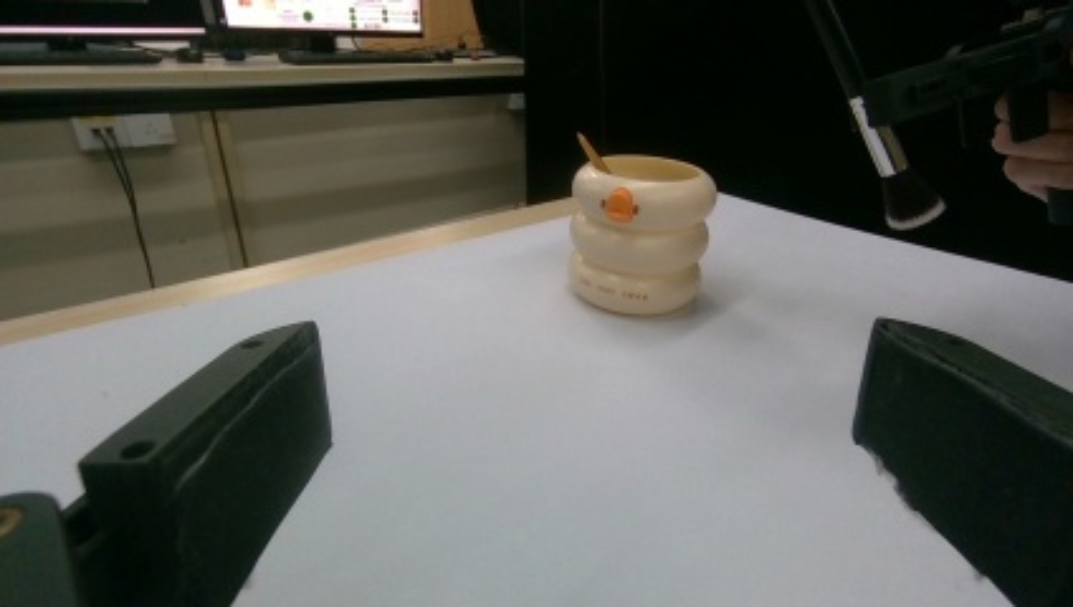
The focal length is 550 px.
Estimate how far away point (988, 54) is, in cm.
25.8
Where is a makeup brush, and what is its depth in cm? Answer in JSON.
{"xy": [914, 206], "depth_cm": 28.5}
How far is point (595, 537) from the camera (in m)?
0.23
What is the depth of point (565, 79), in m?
1.45
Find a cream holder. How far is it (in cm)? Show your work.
Location: (646, 203)
Edge pixels: (572, 230), (706, 238)
Size in the image = sqrt((706 - 572)^2 + (238 - 230)^2) = 134 px
Real size: about 9.4 cm
Depth = focal length * real size / size in the image = 550 * 9.4 / 134 = 38.6 cm
